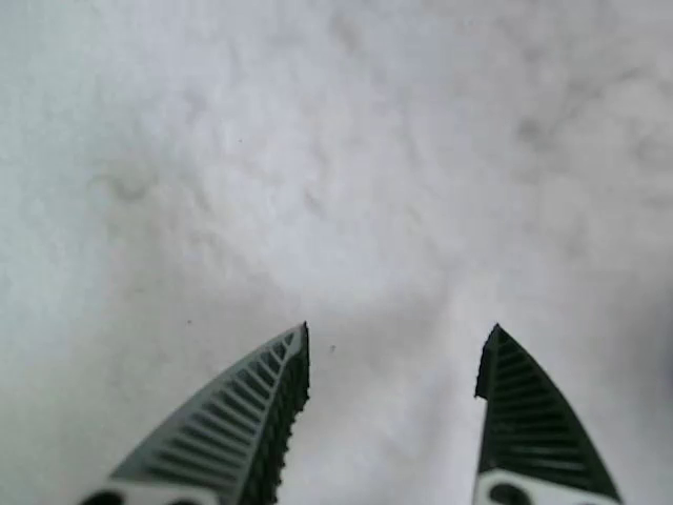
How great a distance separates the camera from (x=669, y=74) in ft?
0.390

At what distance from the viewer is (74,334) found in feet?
0.534

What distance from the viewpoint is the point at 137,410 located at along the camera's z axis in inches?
6.23

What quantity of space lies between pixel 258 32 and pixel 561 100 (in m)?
0.087

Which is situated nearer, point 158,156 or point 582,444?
point 582,444

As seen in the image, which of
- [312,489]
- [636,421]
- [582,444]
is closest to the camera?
[582,444]

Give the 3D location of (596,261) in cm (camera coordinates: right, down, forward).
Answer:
(7.0, 0.4, 12.5)

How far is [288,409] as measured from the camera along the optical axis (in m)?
0.106

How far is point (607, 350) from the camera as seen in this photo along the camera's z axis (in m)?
0.125

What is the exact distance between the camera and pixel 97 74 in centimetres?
15.6

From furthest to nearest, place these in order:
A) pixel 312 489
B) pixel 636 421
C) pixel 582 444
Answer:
1. pixel 312 489
2. pixel 636 421
3. pixel 582 444

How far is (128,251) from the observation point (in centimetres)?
15.6

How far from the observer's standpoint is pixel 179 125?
15.0 centimetres

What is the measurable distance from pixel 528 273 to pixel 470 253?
1.6 cm

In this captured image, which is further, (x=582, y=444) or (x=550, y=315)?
(x=550, y=315)

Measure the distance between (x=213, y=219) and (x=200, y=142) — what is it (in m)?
0.024

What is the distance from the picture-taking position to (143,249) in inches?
6.11

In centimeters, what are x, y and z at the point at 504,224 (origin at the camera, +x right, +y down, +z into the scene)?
(4.8, -0.6, 13.0)

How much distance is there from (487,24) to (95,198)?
0.130 metres

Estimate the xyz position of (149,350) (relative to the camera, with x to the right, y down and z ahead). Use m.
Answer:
(-0.058, 0.034, 0.156)

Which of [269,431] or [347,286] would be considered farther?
[347,286]

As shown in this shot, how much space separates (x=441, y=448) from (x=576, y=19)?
12.0 centimetres

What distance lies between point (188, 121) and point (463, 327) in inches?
4.05
